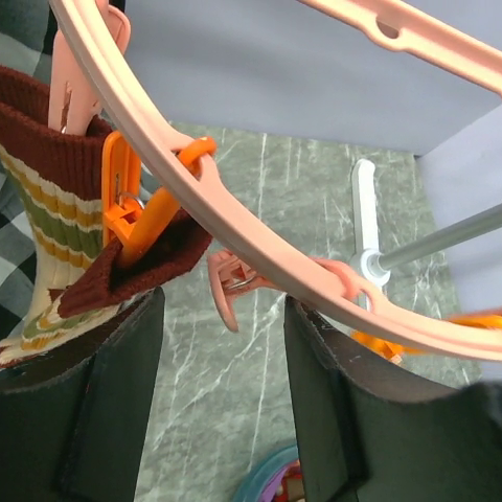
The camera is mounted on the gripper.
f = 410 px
Estimate the straight-line distance from the gripper tips to the sock. (in mm) Number only. 79
Estimate the straight-line distance from the gripper tips to the orange clip at x=127, y=224. (in mm) Number only. 44
Estimate the straight-line distance from the gripper tips to the pink clip at x=75, y=104. (in mm) Number only. 84
